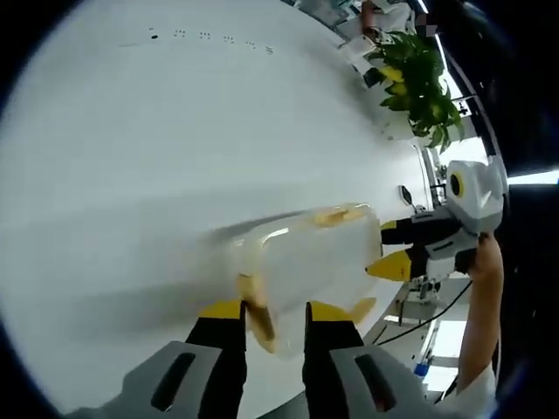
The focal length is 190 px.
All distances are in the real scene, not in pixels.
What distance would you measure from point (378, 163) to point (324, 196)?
0.889 feet

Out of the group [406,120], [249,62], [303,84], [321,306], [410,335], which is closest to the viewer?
[321,306]

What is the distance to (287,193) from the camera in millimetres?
220

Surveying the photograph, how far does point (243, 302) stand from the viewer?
0.10m

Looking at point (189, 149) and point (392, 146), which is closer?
point (189, 149)

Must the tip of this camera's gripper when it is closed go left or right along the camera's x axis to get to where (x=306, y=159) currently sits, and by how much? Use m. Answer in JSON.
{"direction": "right", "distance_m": 0.043}

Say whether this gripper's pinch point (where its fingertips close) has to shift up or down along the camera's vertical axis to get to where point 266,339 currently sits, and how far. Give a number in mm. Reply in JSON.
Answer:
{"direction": "down", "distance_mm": 31}

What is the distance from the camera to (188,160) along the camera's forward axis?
155 mm

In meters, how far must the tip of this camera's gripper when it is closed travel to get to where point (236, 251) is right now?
0.06

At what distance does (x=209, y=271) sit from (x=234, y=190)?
0.268ft

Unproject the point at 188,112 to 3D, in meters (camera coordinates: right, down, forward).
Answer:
(-0.093, -0.109, 0.156)

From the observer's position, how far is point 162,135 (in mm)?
140

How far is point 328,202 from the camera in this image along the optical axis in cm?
26.4

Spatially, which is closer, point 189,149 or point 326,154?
point 189,149

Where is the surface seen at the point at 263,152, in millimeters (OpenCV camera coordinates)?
(-15, -74, 206)

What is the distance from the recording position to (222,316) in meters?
0.08

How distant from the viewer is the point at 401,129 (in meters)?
0.40

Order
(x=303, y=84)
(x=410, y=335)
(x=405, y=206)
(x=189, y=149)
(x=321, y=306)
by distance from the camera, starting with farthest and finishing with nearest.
(x=410, y=335), (x=405, y=206), (x=303, y=84), (x=189, y=149), (x=321, y=306)

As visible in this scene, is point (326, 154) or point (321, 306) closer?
point (321, 306)

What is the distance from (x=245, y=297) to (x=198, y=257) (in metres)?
0.07

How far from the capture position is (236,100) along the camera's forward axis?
0.627 ft

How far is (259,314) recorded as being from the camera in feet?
0.34

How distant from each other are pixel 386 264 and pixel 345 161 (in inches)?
8.35

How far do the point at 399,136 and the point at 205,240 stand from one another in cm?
56.1

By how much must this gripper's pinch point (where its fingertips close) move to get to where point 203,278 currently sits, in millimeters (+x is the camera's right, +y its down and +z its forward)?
(-64, 6, 27)

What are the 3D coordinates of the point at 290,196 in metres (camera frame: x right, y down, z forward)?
(0.017, -0.023, 0.222)

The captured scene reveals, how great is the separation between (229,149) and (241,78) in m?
0.12
